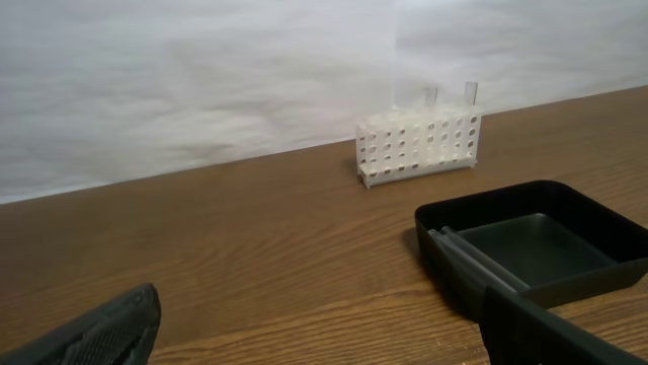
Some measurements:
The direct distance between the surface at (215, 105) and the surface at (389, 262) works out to 40.6 centimetres.
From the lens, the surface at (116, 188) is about 58.7 centimetres away.
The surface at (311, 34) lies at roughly 55.7 centimetres from the camera.
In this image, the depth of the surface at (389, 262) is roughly 35.3 centimetres.
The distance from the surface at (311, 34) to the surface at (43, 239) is 51.7 centimetres.
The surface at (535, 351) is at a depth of 6.9 centimetres.
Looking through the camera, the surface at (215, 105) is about 57.7 centimetres away.
